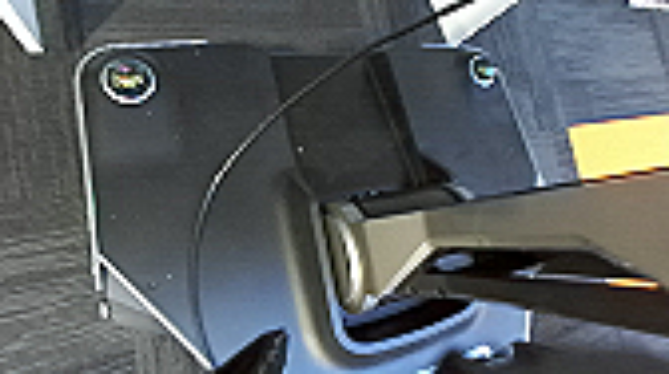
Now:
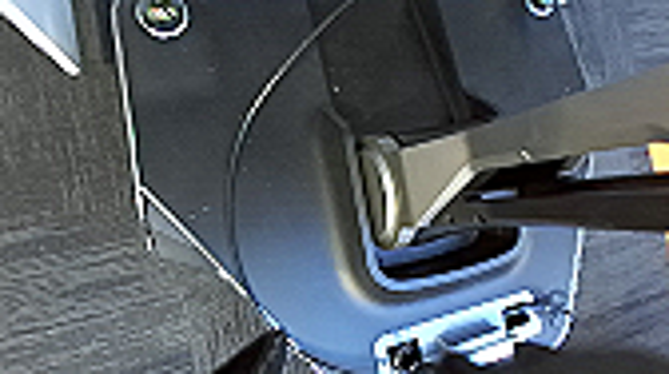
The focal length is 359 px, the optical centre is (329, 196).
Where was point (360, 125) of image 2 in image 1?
[323, 187]
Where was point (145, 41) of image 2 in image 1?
[109, 107]
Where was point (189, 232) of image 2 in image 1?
[150, 304]
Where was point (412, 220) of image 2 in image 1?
[376, 289]
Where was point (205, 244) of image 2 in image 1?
[167, 316]
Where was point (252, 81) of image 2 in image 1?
[220, 148]
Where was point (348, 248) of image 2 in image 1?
[313, 312]
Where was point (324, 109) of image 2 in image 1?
[289, 173]
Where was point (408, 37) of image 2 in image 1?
[367, 103]
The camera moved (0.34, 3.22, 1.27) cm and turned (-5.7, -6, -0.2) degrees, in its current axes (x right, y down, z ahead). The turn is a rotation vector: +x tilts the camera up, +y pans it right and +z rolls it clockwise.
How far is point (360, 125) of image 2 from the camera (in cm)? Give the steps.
In image 1: (323, 187)
Lens distortion: small
Corrected for the turn = (323, 187) rotated by (5.7, 6, 0.2) degrees = (361, 151)
Shift in y = 151 - 125 = 26 px
Pixels from centre = 151 - 196 = -45 px
Depth = (focal length * move down - pixels from centre * move ahead) / shift = (359 * 3.22 - (-45) * 1.27) / 26 = (1155.98 - (-57.15)) / 26 = 1213.13 / 26 = 46.7 cm
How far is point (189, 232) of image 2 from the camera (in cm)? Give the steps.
In image 1: (150, 304)
Lens distortion: small
Corrected for the turn = (150, 304) rotated by (5.7, 6, 0.2) degrees = (198, 262)
Shift in y = 262 - 232 = 30 px
Pixels from centre = 262 - 196 = 66 px
Depth = (focal length * move down - pixels from centre * move ahead) / shift = (359 * 3.22 - 66 * 1.27) / 30 = (1155.98 - 83.82) / 30 = 1072.16 / 30 = 35.7 cm
